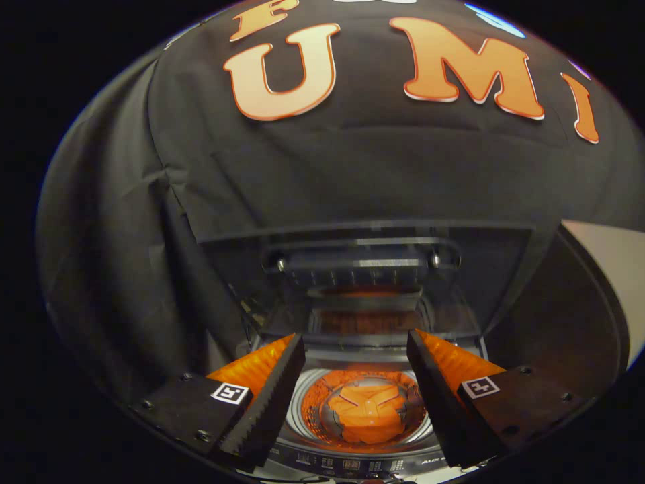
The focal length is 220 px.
1. I want to know how far pixel column 424, row 138 is from the camera. (in centimetres) No need to be exact.
39 cm.
2. I want to know how far pixel column 309, row 98 is from the camera. (in centimetres) No need to be exact.
40 cm.
3. I want to know how far pixel column 369, row 185 is from the camera. (in centimetres) No need to be exact.
51 cm.
4. I want to know how far pixel column 498, row 166 is from the camera. (in centimetres) No need to be exact.
36 cm.
